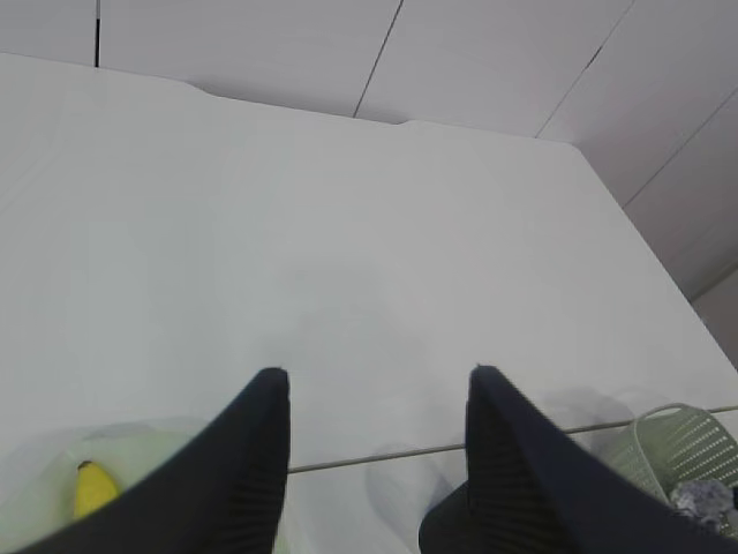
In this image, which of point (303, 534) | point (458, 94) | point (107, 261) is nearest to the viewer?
point (303, 534)

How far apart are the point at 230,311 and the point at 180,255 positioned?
0.091 m

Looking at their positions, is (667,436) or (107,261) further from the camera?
(667,436)

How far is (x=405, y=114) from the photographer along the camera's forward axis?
3.355 ft

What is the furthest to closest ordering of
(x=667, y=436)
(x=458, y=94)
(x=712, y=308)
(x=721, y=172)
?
(x=712, y=308) > (x=721, y=172) > (x=458, y=94) > (x=667, y=436)

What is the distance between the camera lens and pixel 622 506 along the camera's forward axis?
7.1 cm

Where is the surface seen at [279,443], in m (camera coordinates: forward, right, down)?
(0.106, -0.017, 0.035)

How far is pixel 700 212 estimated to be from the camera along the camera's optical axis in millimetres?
1561

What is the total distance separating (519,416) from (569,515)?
27 mm

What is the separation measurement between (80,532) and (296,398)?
0.534 m

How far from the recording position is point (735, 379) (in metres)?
0.878

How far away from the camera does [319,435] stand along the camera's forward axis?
1.864 feet

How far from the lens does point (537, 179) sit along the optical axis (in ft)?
3.500

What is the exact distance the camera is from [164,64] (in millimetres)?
830

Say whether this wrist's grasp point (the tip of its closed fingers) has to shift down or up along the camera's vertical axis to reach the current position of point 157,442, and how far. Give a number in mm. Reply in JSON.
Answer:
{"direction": "down", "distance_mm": 116}

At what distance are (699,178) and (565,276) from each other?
0.770 meters

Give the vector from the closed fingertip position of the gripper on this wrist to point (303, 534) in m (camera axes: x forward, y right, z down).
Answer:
(0.381, -0.060, 0.211)

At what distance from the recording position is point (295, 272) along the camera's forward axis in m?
0.696

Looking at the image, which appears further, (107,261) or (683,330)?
(683,330)

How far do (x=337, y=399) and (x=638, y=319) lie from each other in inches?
21.24

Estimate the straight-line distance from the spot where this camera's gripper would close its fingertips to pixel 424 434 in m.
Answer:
0.521

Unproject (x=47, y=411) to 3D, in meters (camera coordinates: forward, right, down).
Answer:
(0.491, -0.276, 0.132)

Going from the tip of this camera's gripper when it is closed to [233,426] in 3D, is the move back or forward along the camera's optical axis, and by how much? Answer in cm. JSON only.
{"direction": "back", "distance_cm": 2.9}

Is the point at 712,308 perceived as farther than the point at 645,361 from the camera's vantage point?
Yes

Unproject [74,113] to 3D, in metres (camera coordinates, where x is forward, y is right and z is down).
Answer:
(0.737, -0.380, -0.186)

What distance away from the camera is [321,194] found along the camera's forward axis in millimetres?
811

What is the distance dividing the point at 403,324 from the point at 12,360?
0.409 m
